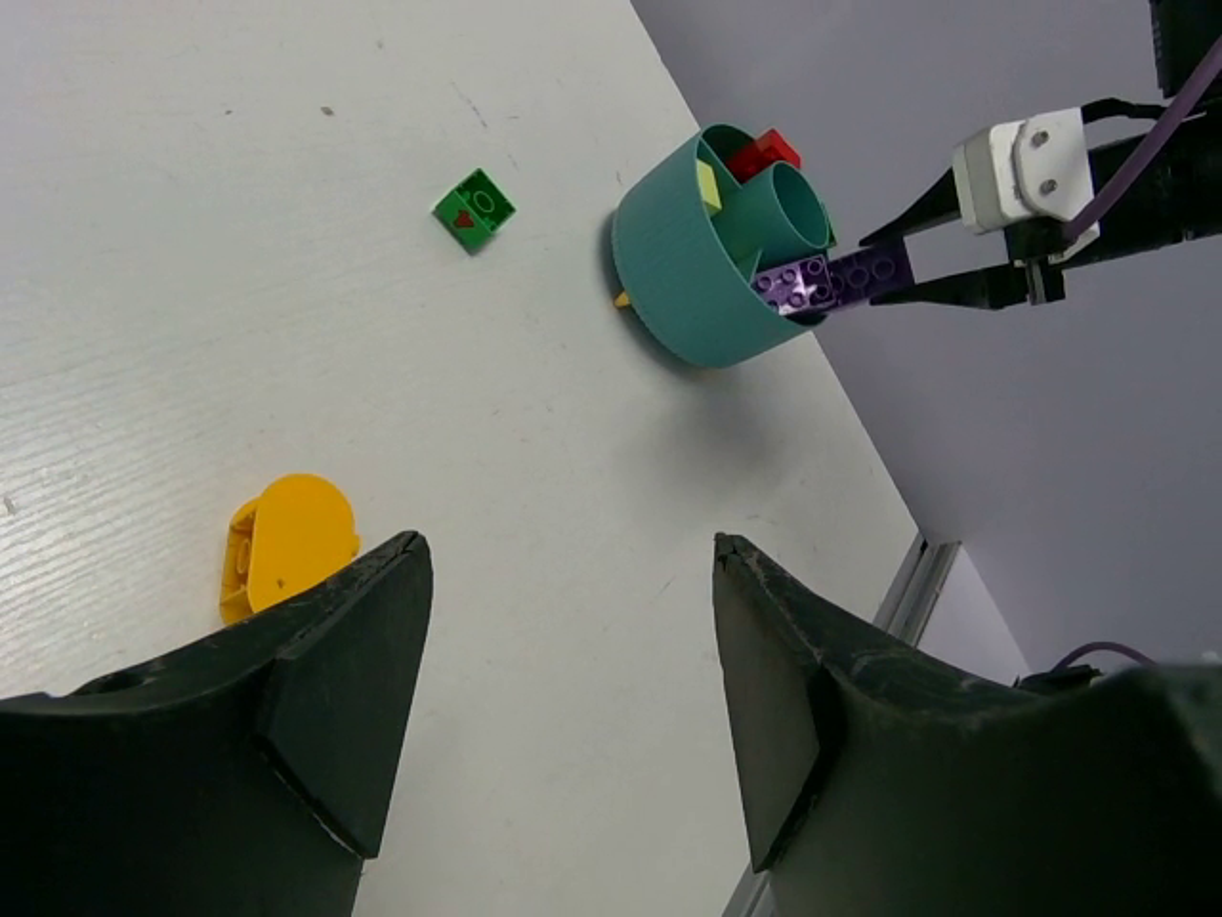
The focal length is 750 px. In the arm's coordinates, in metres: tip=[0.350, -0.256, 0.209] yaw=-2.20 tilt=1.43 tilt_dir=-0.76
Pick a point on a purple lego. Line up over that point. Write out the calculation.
Purple lego: pixel (871, 272)
Spot straight below the gripper: (232, 693)
Error right in the image ≈ 0.271 m
Error up in the image ≈ 0.273 m
Image right, in the arm's axes = (cos(yaw), sin(yaw)) = (cos(-2.20), sin(-2.20)) = (-0.589, -0.808)
Image up, in the arm's axes = (-sin(yaw), cos(yaw)) = (0.808, -0.589)
Move = error right × image right + error up × image up = 0.271 × (-0.589, -0.808) + 0.273 × (0.808, -0.589) = (0.061, -0.380) m
New position = tip + move = (0.350, -0.256) + (0.061, -0.380) = (0.411, -0.636) m
Length of the move = √(0.061² + (-0.380)²) = 0.385 m
Lined up before moving (within 0.02 m)? 0.385 ≥ 0.02, so no
